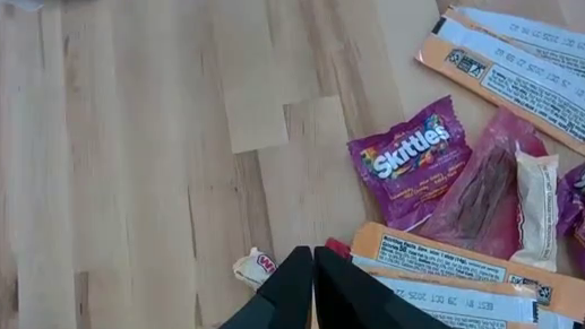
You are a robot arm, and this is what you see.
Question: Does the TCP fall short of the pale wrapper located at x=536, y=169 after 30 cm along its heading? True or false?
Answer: False.

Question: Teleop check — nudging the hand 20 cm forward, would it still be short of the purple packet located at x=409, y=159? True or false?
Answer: False.

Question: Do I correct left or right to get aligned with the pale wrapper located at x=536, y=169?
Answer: Right.

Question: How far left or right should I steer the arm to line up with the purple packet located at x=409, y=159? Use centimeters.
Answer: Right: 7.5 cm.

